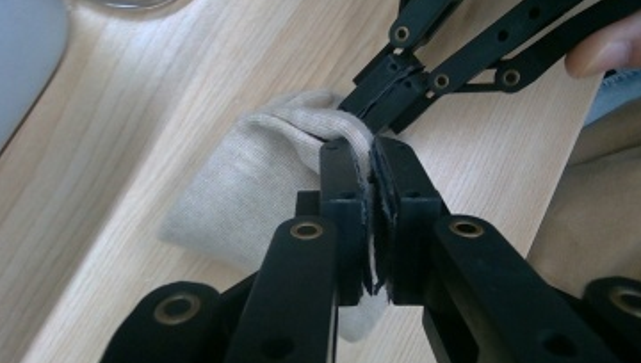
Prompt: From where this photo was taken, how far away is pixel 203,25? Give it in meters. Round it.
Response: About 0.17m

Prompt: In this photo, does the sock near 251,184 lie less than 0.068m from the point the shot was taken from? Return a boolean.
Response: False

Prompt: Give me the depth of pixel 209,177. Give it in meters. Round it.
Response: About 0.14m

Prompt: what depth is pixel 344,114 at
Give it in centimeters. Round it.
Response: About 12cm

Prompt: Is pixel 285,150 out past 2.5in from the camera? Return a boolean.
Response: True

